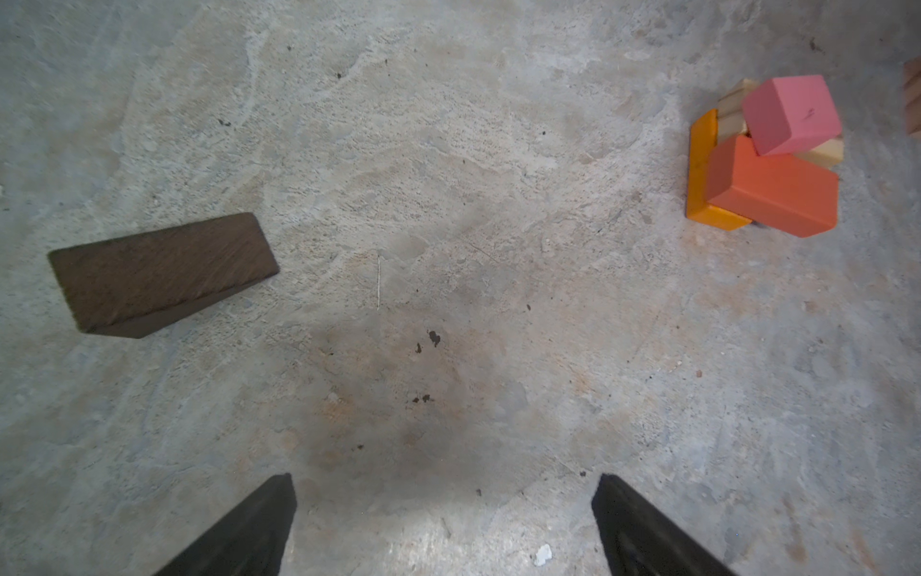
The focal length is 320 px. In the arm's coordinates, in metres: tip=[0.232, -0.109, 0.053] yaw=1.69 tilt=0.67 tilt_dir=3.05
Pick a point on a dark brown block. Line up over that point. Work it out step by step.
Dark brown block: pixel (160, 272)
Where the gripper would land: (423, 452)
Offset right in the image ~ -0.103 m
Offset up in the image ~ 0.069 m
Image right, in the arm's axes = (cos(yaw), sin(yaw)) = (cos(1.69), sin(1.69)) = (-0.119, 0.993)
Image up, in the arm's axes = (-sin(yaw), cos(yaw)) = (-0.993, -0.119)
Move = offset right * image right + offset up * image up = -0.103 * (-0.119, 0.993) + 0.069 * (-0.993, -0.119) = (-0.056, -0.110) m
Target = tip + move = (0.232, -0.109) + (-0.056, -0.110) = (0.176, -0.219) m
Length of the move = sqrt((-0.056)**2 + (-0.110)**2) = 0.123 m
Lined up to begin with (within 0.02 m)? 0.123 >= 0.02, so no
